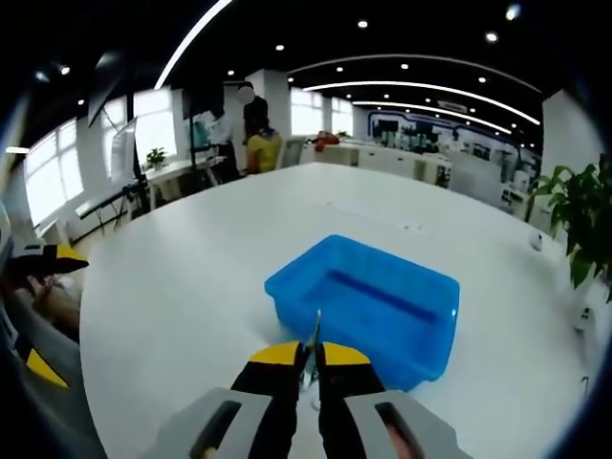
Relative to the camera, the point at 476,212 sits at a depth of five hundred six millimetres.
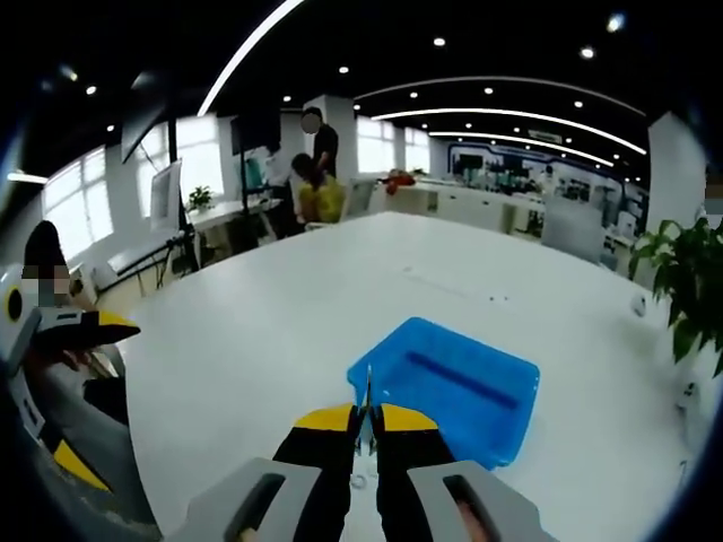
Relative to the camera, the container at 452,384 sits at a depth of two hundred forty-four millimetres.
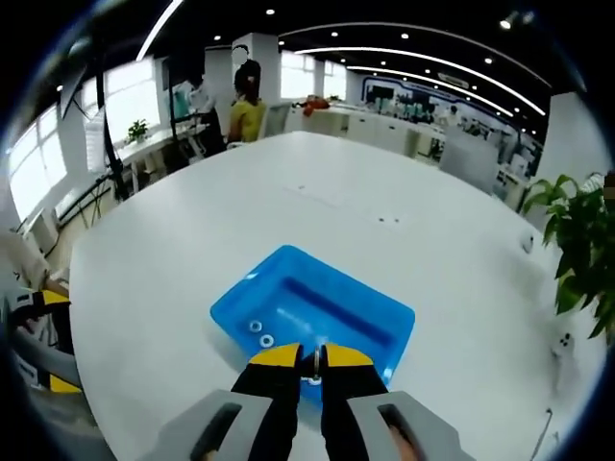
Relative to the camera, the blue container at 336,307 sits at a depth of two hundred twenty-seven millimetres.
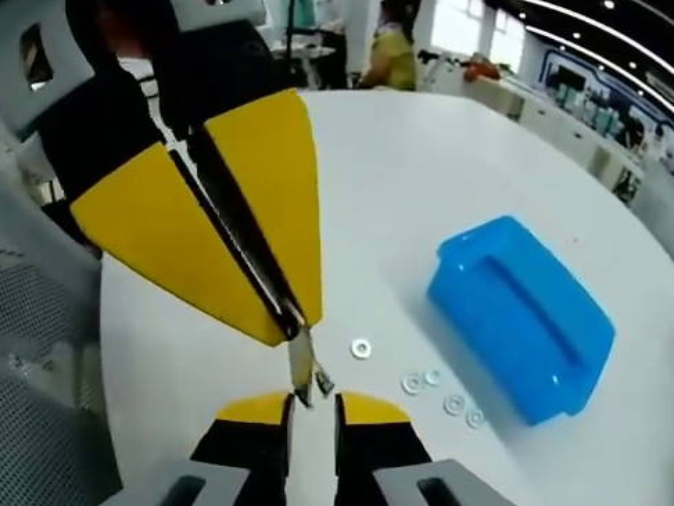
Relative to the camera, the blue container at 524,320 sits at a depth of two hundred twenty-nine millimetres.
